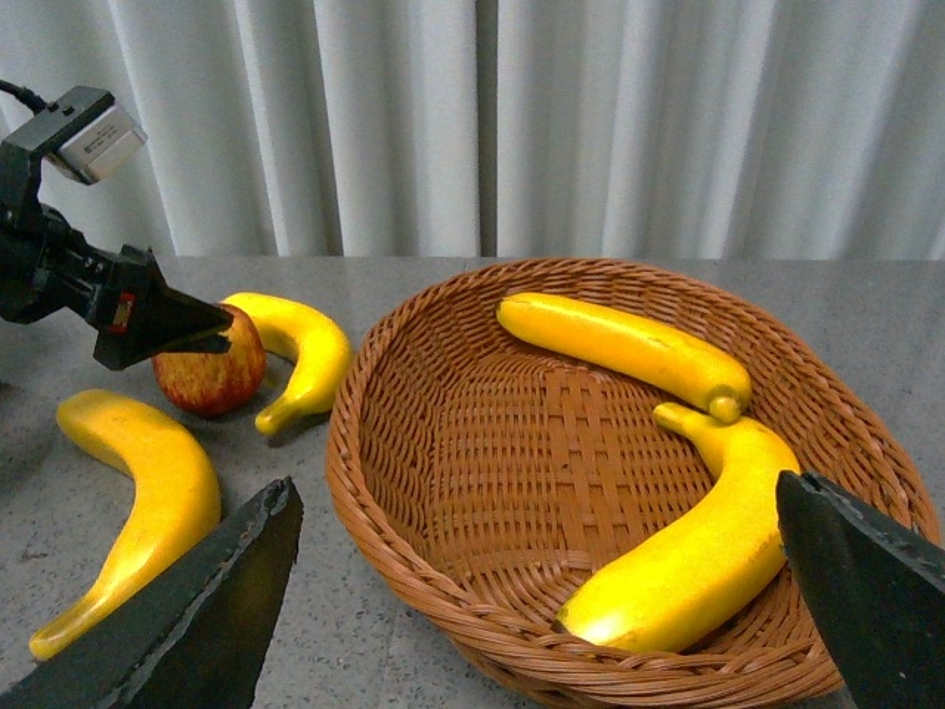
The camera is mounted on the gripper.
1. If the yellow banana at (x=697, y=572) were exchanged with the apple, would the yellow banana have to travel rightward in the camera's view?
no
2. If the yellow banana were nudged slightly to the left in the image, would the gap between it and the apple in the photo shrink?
yes
